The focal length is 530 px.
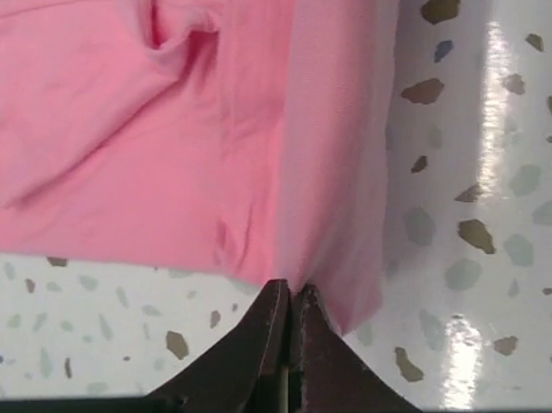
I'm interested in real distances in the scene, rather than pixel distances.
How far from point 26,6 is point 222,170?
201 millimetres

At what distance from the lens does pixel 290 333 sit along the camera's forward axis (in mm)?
109

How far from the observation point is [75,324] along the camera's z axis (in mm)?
367

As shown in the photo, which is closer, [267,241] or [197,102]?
[267,241]

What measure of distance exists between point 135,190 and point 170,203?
1.14 inches

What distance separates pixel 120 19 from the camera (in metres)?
0.339

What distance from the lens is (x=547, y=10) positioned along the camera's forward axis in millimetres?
226

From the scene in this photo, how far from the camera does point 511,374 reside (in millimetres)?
235

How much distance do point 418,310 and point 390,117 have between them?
0.097m

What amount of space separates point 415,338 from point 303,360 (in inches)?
7.20

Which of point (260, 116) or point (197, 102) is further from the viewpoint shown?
point (197, 102)

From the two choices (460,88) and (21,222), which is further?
(21,222)

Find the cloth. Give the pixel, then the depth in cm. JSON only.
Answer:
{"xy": [152, 80], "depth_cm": 32.5}

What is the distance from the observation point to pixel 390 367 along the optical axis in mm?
262

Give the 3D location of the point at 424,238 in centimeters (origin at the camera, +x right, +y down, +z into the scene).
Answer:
(7.3, 1.6, 25.4)

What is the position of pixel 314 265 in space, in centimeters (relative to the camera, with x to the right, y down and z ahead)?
(1.1, 1.7, 14.9)

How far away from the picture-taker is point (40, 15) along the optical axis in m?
0.379

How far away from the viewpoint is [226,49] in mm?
289
